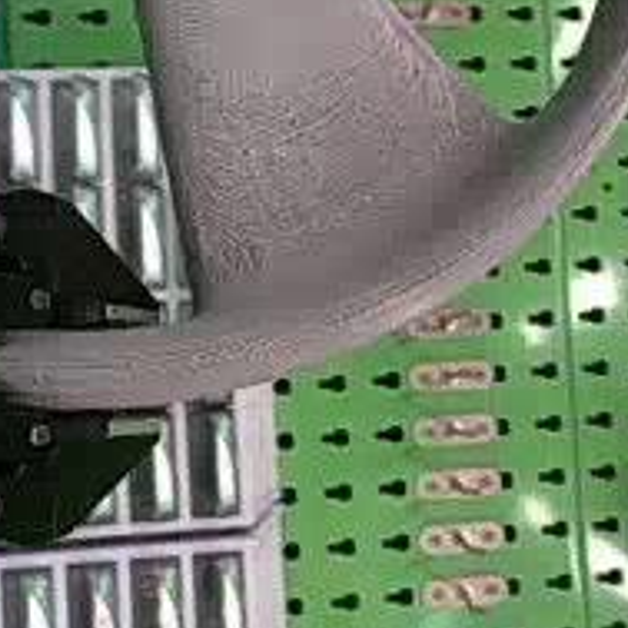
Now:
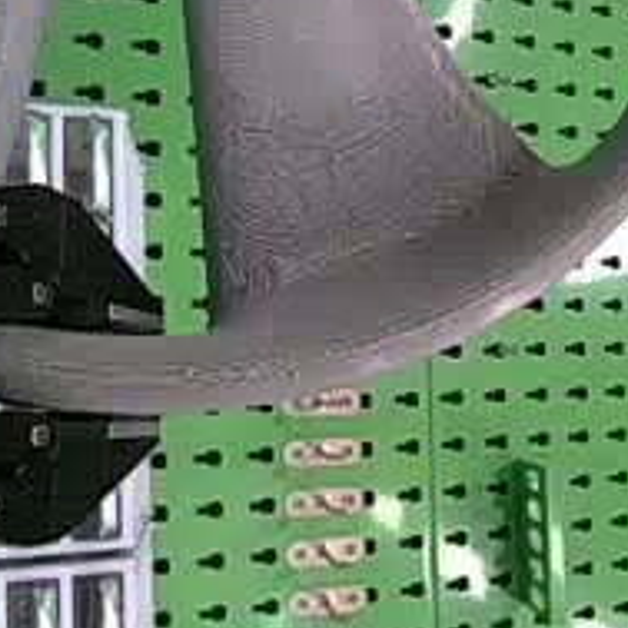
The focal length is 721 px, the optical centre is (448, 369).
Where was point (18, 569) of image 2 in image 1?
[139, 546]
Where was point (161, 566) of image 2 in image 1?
[291, 550]
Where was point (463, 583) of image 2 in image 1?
[616, 575]
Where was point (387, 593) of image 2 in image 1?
[530, 584]
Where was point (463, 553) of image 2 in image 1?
[615, 542]
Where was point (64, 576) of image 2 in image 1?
[185, 554]
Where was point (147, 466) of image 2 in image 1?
[273, 446]
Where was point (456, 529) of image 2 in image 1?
[606, 515]
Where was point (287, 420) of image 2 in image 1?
[416, 396]
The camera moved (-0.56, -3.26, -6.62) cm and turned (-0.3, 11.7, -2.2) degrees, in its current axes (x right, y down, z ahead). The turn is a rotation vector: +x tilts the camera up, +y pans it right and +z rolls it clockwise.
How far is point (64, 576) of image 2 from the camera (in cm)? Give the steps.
Same point in image 1: (185, 554)
Lens distortion: small
With the camera's turn undone = (185, 554) rotated by (0.3, -11.7, 2.2) degrees = (-5, 555)
Disparity in x = -5 - 64 = -69 px
Pixels from centre = -5 - 448 = -453 px
Depth = (focal length · move right - pixels from centre · move ahead) / disparity = (721 · (-0.56) - (-453) · (-6.62)) / (-69) = (-403.76 - 2998.86) / (-69) = -3402.62 / (-69) = 49.3 cm
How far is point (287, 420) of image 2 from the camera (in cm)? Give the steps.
Same point in image 1: (416, 396)
Lens distortion: small
With the camera's turn undone = (416, 396) rotated by (0.3, -11.7, 2.2) degrees = (264, 389)
Disparity in y = 389 - 420 = -31 px
Pixels from centre = 389 - 369 = 20 px
Depth = (focal length · move down - pixels from centre · move ahead) / disparity = (721 · (-3.26) - 20 · (-6.62)) / (-31) = (-2350.46 - (-132.4)) / (-31) = -2218.06 / (-31) = 71.6 cm
